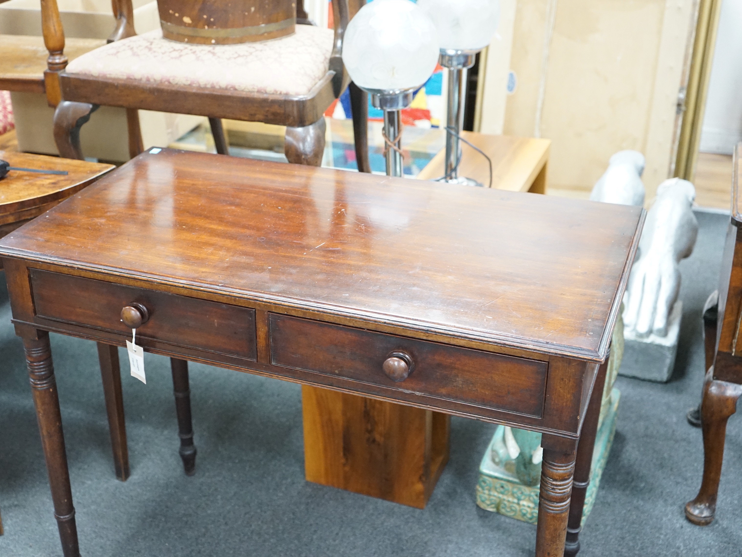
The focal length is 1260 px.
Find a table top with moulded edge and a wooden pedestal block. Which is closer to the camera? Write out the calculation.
Table top with moulded edge: at (354, 250), depth ≈ 204.2 cm
Wooden pedestal block: at (373, 445), depth ≈ 253.9 cm
Comparison: 204.2 < 253.9
Answer: table top with moulded edge
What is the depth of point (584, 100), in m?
3.770
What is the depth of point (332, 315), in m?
1.890
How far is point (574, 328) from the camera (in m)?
1.824
